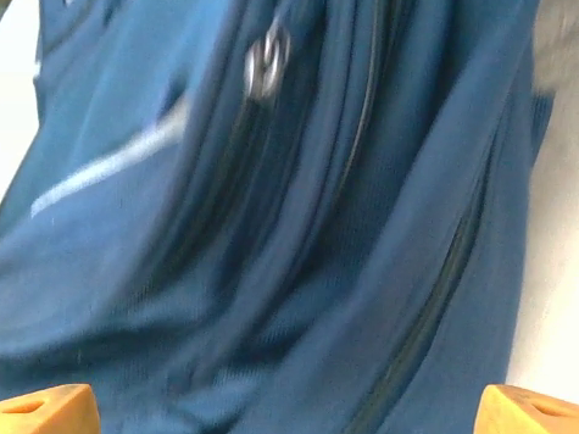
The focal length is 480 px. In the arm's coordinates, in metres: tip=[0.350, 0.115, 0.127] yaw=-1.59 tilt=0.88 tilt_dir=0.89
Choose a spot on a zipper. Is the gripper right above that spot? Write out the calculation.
Zipper: pixel (388, 389)
Spot straight below the gripper: (442, 353)
Error right in the picture ~ -0.011 m
Error up in the picture ~ -0.010 m
Picture right, in the arm's axes = (cos(yaw), sin(yaw)) = (cos(-1.59), sin(-1.59)) = (-0.019, -1.000)
Picture up, in the arm's axes = (-sin(yaw), cos(yaw)) = (1.000, -0.019)
Move = error right * picture right + error up * picture up = -0.011 * (-0.019, -1.000) + (-0.010) * (1.000, -0.019) = (-0.010, 0.011) m
New position = tip + move = (0.350, 0.115) + (-0.010, 0.011) = (0.340, 0.126) m
Distance to move = sqrt((-0.010)**2 + 0.011**2) = 0.015 m
Lined up (within 0.02 m)? 0.015 < 0.02, so yes
